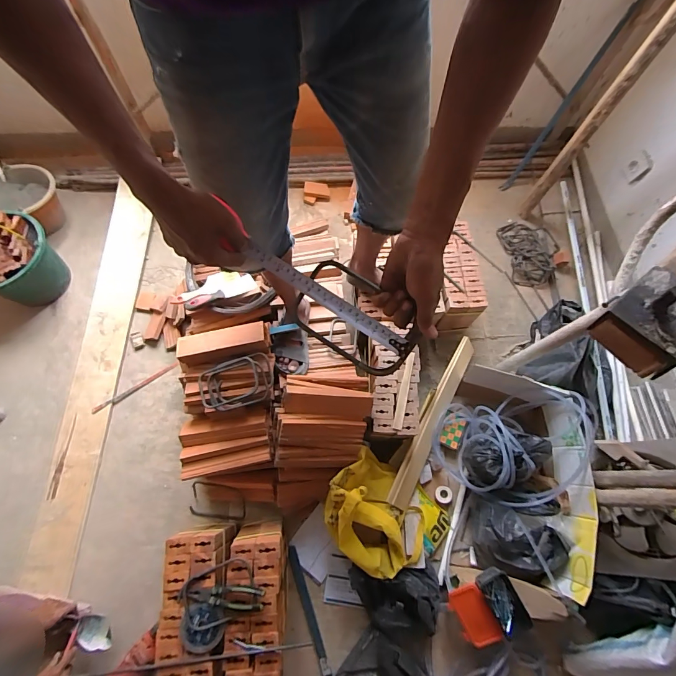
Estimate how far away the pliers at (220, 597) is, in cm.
87.0
